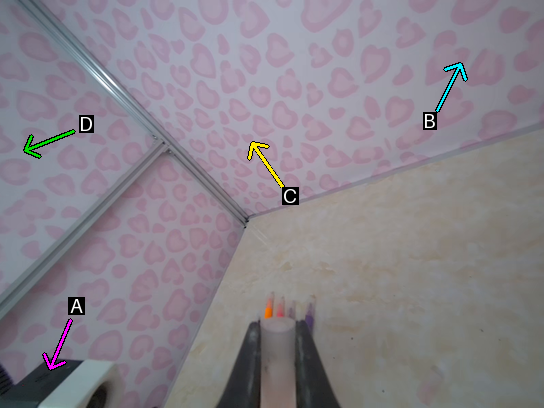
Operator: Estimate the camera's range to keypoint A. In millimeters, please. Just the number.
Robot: 136
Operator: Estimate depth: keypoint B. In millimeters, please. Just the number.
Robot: 407
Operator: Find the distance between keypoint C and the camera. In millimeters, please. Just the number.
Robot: 691
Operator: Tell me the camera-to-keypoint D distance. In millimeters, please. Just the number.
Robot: 545
